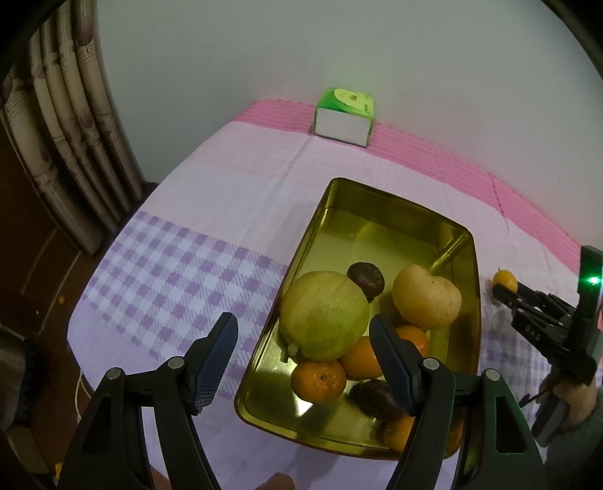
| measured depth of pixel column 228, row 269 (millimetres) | 217 |
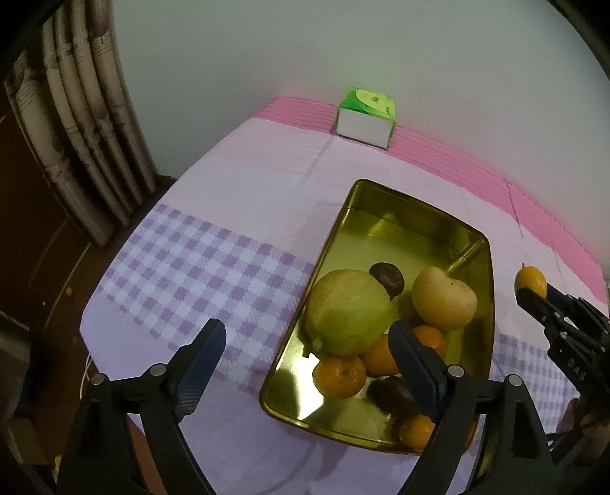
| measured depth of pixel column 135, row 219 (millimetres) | 838 |
